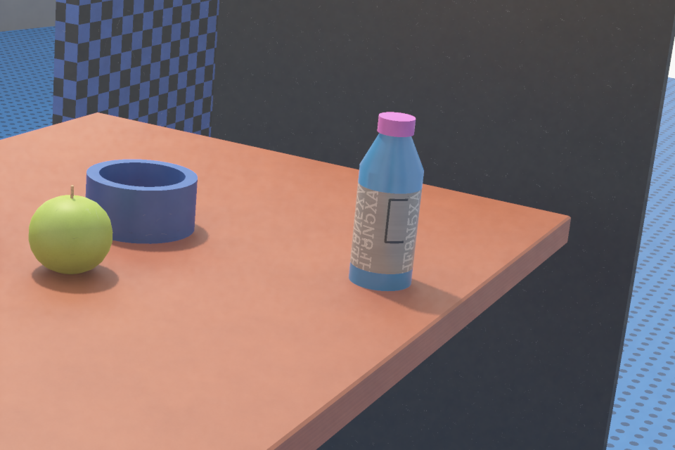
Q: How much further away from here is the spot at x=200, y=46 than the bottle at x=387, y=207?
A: Roughly 1.85 m farther from the camera.
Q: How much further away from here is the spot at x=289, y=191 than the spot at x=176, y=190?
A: Roughly 0.19 m farther from the camera.
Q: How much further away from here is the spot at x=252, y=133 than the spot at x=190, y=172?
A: Roughly 0.62 m farther from the camera.
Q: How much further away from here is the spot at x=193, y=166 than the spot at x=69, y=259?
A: Roughly 0.36 m farther from the camera.
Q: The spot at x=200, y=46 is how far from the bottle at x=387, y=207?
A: The distance is about 1.92 m.
